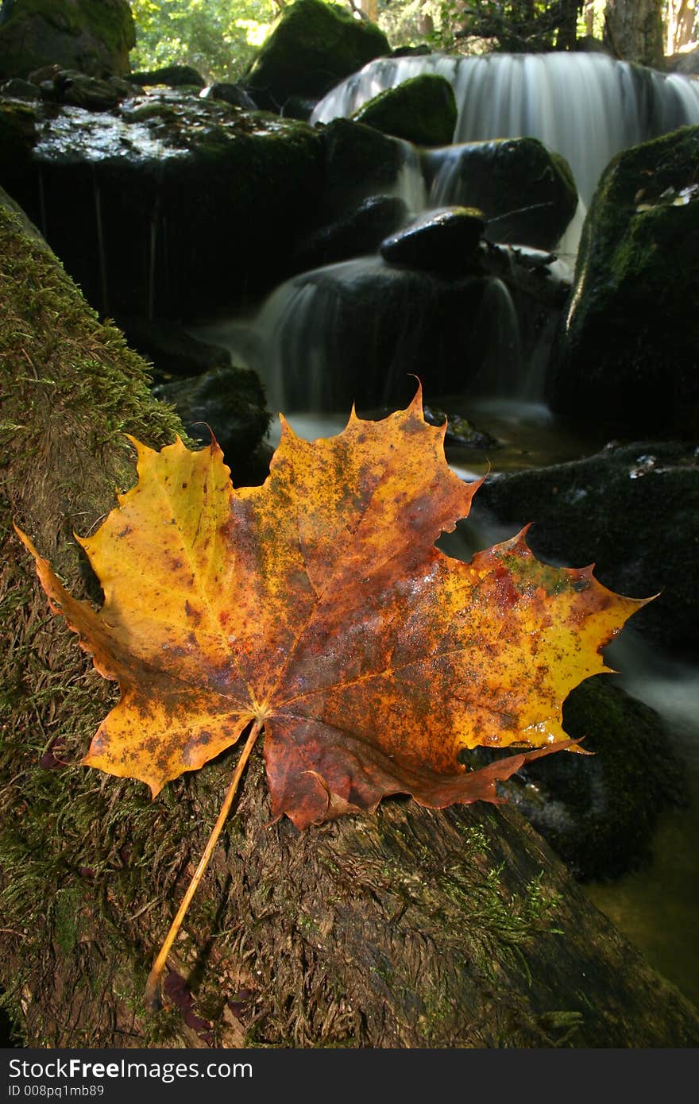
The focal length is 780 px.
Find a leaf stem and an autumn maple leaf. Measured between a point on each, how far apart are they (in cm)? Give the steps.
Leaf stem: at (197, 877), depth ~ 19.8 cm
Autumn maple leaf: at (329, 625), depth ~ 21.4 cm
Offset across the image ~ 7.0 cm
Depth offset = 21.4 - 19.8 = 1.6 cm
Total distance = sqrt(offset across the image**2 + depth offset**2) = sqrt(7.0**2 + 1.6**2) = 7.2 cm
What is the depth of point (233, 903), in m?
0.207
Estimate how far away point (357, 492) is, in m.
0.215
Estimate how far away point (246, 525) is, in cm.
21.5
